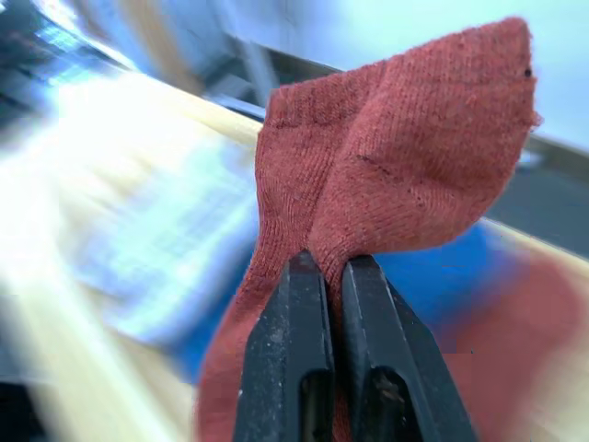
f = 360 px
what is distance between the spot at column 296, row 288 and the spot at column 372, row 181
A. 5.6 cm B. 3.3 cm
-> B
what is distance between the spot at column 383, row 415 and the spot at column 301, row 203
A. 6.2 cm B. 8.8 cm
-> A
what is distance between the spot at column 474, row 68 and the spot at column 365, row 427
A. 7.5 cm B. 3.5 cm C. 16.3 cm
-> A
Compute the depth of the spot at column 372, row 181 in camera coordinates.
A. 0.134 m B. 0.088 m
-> B
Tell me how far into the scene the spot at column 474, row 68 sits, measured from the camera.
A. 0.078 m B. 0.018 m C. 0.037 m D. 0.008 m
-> A
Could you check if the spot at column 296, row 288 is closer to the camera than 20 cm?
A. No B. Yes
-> B
